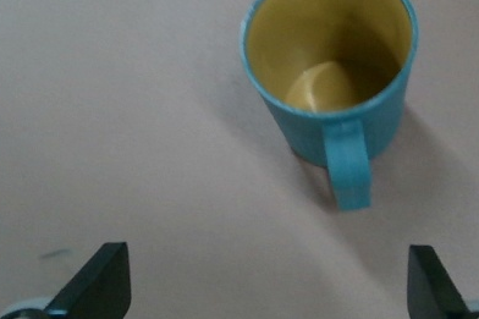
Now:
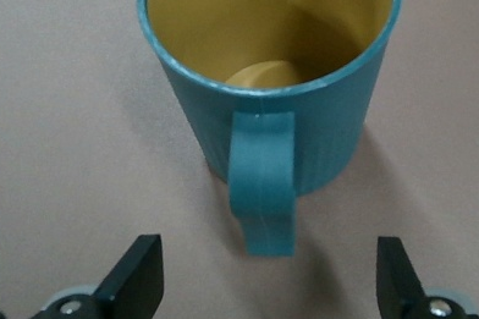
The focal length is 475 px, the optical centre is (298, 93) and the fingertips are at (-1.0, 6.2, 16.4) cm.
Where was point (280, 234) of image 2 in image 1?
[362, 195]
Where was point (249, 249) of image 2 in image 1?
[340, 206]
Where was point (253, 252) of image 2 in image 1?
[342, 207]
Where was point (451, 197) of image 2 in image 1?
out of view
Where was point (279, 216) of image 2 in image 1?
[363, 187]
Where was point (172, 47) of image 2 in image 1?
[266, 81]
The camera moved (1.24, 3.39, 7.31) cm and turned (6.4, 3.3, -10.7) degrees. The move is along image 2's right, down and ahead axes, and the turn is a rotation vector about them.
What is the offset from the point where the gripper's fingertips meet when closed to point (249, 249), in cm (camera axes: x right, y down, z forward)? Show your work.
In image 1: (340, 206)
Lens distortion: small
Corrected for the turn = (340, 206) rotated by (-6.4, -3.3, 10.7) degrees = (286, 267)
Shift in x = 286 - 249 = 37 px
Pixels from centre = 286 - 298 = -12 px
Depth = (focal length * move right - pixels from centre * move ahead) / shift = (475 * 1.24 - (-12) * 7.31) / 37 = (589 - (-87.72)) / 37 = 676.72 / 37 = 18.3 cm
Right of the camera = (x - centre x) * depth / focal length = (249 - 298) * 18.3 / 475 = -1.9 cm
Down from the camera = (y - centre y) * depth / focal length = (249 - 93) * 18.3 / 475 = 6.0 cm
From the fingertips = (right, down, depth) - fingertips = (-1.9, 6.0, 18.3) - (-1.0, 6.2, 16.4) = (-0.9, -0.2, 1.9) cm
Would closing now pinch that exact spot? no
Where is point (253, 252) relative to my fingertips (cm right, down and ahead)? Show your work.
In image 1: (342, 207)
Lens distortion: small
Corrected for the turn = (342, 207) rotated by (-6.4, -3.3, 10.7) degrees = (288, 268)
Shift in x = 288 - 253 = 35 px
Pixels from centre = 288 - 298 = -10 px
Depth = (focal length * move right - pixels from centre * move ahead) / shift = (475 * 1.24 - (-10) * 7.31) / 35 = (589 - (-73.1)) / 35 = 662.1 / 35 = 18.9 cm
Right of the camera = (x - centre x) * depth / focal length = (253 - 298) * 18.9 / 475 = -1.8 cm
Down from the camera = (y - centre y) * depth / focal length = (252 - 93) * 18.9 / 475 = 6.3 cm
From the fingertips = (right, down, depth) - fingertips = (-1.8, 6.3, 18.9) - (-1.0, 6.2, 16.4) = (-0.8, 0.1, 2.5) cm
Would closing now pinch that exact spot? no
